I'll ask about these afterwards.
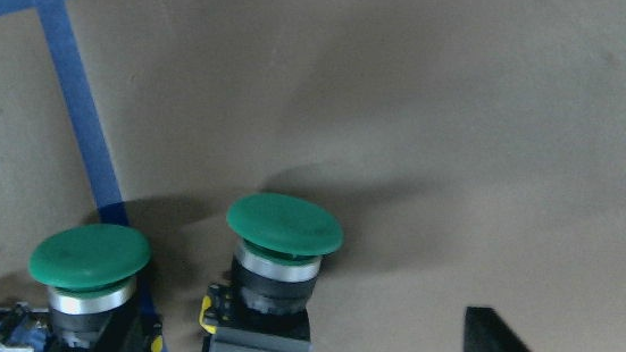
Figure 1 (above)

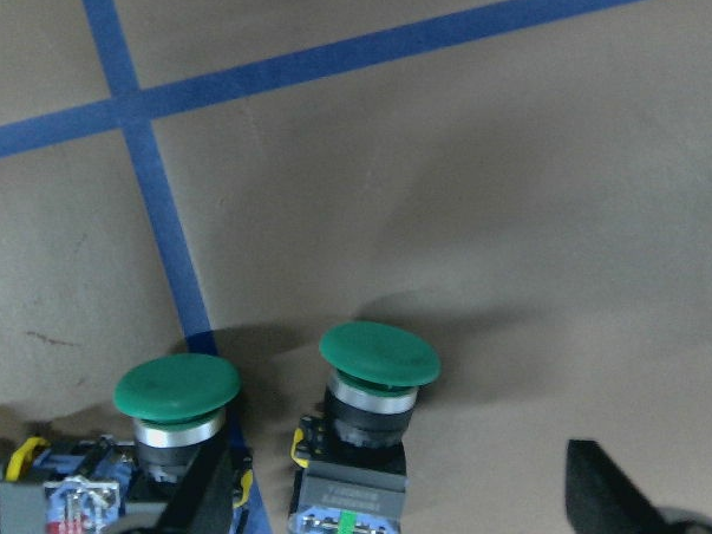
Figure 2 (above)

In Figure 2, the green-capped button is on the left.
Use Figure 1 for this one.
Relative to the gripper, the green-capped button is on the left.
